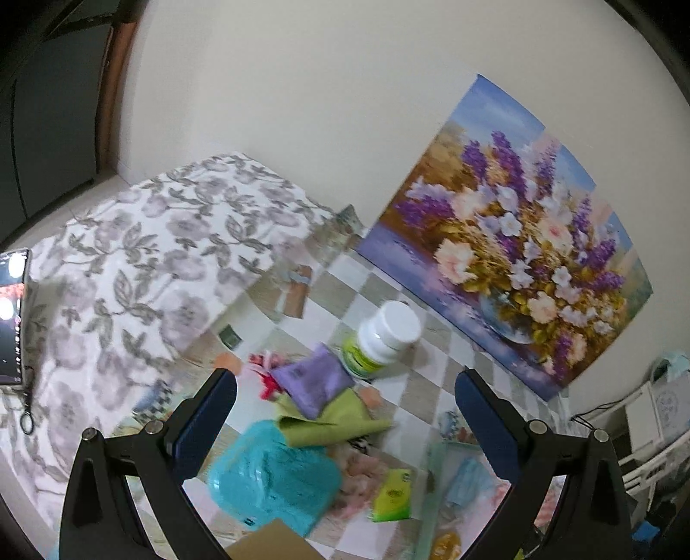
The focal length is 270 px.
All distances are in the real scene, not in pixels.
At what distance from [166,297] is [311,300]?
195mm

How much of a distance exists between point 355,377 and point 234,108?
653 mm

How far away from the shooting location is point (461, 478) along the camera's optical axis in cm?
26.1

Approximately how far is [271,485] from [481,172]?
1.539 feet

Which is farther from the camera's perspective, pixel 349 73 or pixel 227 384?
pixel 349 73

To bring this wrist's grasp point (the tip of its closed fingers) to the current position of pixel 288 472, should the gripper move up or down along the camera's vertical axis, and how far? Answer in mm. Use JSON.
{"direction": "down", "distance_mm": 85}

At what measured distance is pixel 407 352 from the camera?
383mm

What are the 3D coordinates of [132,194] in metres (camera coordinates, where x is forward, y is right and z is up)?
(0.323, -0.365, 0.175)

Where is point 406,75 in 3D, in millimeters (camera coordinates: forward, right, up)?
(342, 114, 397)

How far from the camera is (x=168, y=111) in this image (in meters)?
0.551

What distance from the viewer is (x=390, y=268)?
468 millimetres

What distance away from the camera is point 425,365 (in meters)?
0.383

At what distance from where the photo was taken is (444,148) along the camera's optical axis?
35.0 centimetres

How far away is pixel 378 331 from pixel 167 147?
2.927 feet

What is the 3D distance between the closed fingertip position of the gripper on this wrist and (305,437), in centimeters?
7.3

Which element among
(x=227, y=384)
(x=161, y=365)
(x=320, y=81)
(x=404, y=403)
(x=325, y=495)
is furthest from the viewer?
(x=320, y=81)

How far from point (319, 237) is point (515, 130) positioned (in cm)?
38.1

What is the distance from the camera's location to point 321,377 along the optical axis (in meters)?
0.277

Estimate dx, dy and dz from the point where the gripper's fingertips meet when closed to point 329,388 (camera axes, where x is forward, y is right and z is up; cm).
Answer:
(14.4, -1.5, -6.6)

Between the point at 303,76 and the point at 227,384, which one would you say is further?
the point at 303,76

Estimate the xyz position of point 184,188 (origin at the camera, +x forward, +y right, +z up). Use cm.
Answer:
(38.6, -28.8, 19.5)

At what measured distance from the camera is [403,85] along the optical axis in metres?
0.357

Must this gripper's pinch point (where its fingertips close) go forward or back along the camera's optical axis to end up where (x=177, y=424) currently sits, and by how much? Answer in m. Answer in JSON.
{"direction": "back", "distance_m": 0.066}

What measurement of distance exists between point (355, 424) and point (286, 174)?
0.525 m

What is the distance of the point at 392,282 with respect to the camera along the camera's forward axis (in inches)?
18.48

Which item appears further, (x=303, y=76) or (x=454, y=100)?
(x=303, y=76)

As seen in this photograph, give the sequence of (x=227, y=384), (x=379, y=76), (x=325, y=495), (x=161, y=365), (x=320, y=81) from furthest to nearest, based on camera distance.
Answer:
1. (x=320, y=81)
2. (x=379, y=76)
3. (x=161, y=365)
4. (x=325, y=495)
5. (x=227, y=384)
